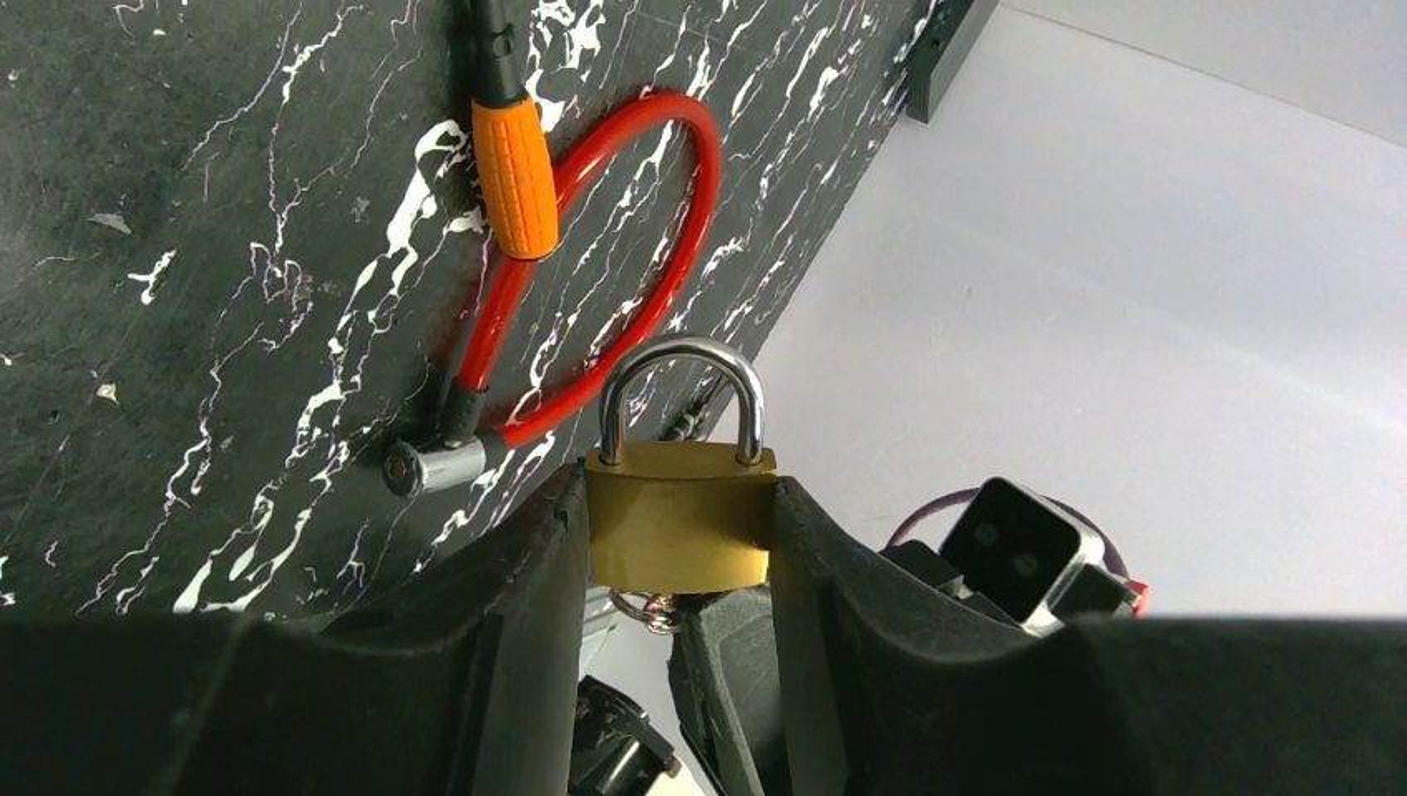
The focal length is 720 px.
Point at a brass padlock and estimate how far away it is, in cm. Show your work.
Pixel: (676, 493)
Edge pixels: (584, 465), (775, 465)
Span in pixels = 775 - 584 = 191 px
Real span ≈ 3.7 cm
Depth = focal length · real span / span in pixels = 720 · 3.7 / 191 = 13.9 cm
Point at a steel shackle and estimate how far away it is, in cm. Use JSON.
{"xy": [681, 347], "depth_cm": 12.7}
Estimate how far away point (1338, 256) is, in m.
0.653
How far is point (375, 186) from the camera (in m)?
0.231
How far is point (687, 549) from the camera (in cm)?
14.0
